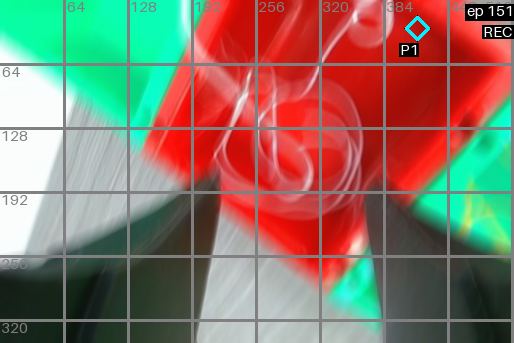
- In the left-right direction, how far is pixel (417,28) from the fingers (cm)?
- right 6.8 centimeters
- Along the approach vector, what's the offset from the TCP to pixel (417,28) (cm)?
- 10.3 centimeters
